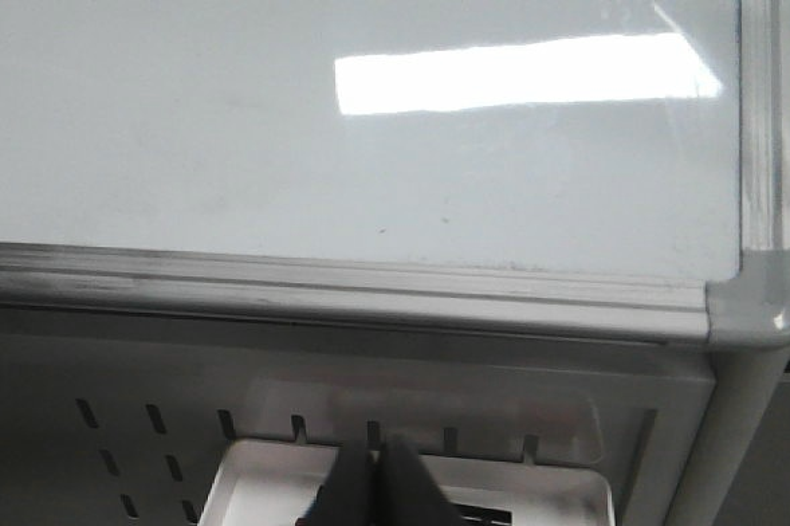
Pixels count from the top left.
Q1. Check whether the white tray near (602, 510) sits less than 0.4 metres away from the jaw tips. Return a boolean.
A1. true

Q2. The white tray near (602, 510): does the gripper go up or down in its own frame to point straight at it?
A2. down

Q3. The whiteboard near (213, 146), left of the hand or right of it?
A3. left

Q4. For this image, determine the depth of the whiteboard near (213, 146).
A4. around 0.244 metres

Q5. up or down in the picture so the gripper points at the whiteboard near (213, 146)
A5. up

